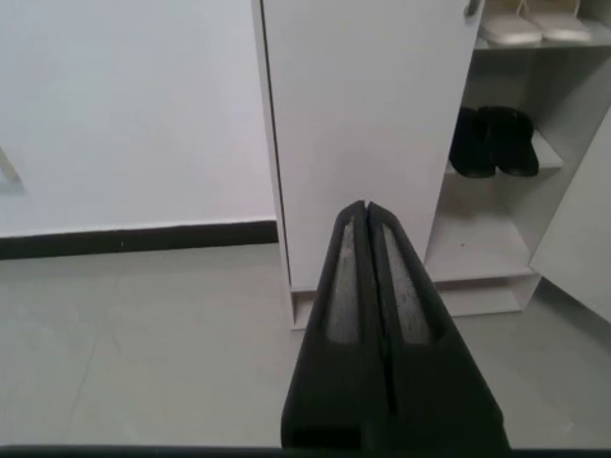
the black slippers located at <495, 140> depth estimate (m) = 0.698
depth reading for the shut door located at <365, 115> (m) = 0.510
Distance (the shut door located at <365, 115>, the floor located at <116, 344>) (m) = 0.678
